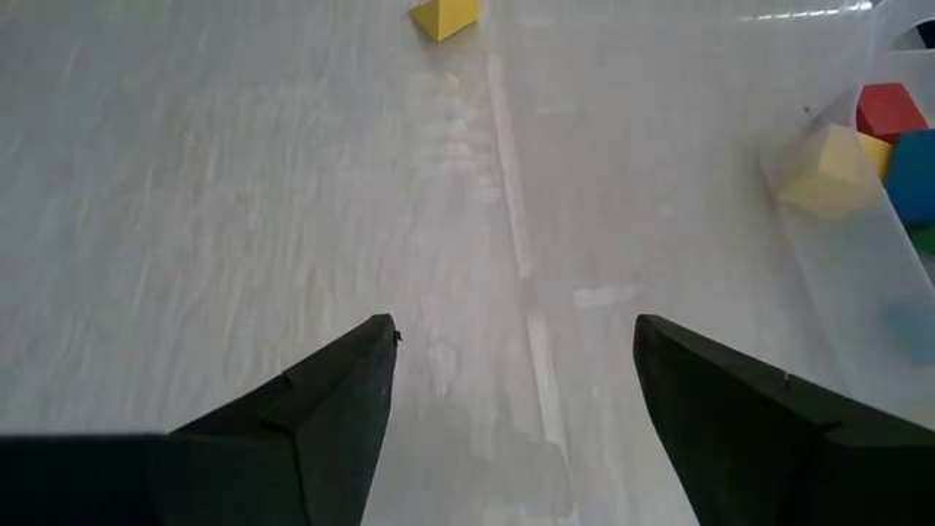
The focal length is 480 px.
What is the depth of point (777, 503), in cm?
6.5
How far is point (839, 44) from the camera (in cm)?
29.4
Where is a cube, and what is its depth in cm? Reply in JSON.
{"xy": [887, 111], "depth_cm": 23.2}
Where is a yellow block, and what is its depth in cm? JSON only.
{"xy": [829, 183], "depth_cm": 22.1}
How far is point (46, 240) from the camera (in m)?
0.218
